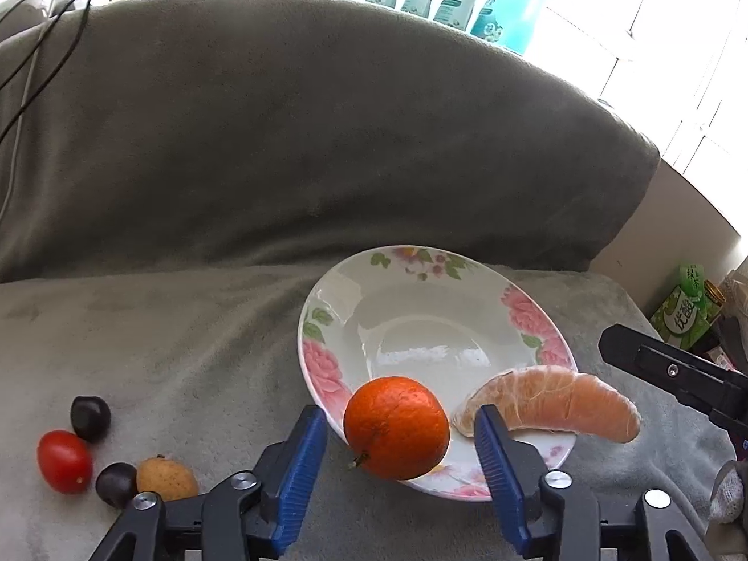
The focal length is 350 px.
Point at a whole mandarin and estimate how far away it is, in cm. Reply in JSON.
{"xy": [397, 427], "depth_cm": 10.8}
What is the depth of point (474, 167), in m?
0.270
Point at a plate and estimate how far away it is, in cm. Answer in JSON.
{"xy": [327, 308], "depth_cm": 19.8}
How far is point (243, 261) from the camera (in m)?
0.257
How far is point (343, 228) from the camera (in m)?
0.277
